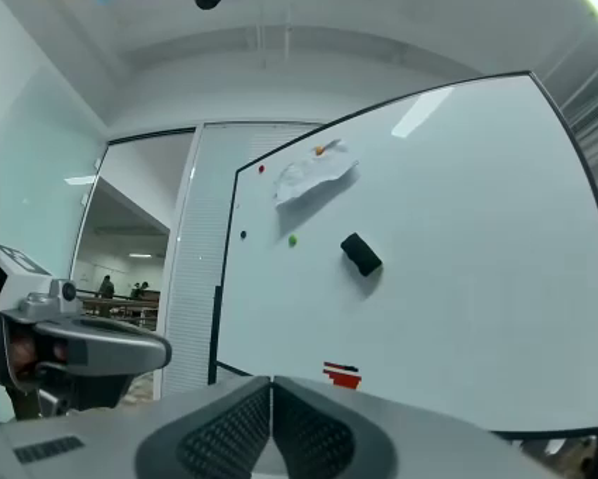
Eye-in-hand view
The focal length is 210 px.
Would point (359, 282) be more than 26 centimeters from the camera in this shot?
Yes
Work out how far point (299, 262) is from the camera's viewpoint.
62.0 centimeters
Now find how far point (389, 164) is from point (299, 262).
36.9 centimeters
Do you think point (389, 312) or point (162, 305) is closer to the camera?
Point (389, 312)
